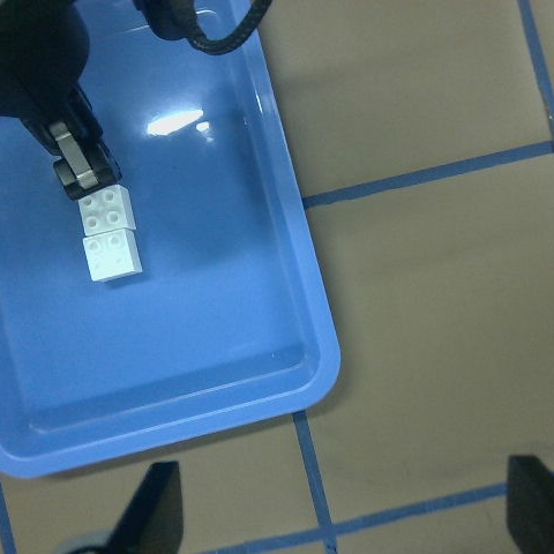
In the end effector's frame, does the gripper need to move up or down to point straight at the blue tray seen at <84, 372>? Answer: Down
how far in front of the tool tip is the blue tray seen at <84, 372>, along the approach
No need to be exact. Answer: About 24 cm
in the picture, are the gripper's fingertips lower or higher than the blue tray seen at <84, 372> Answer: Lower
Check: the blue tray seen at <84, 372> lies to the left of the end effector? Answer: Yes
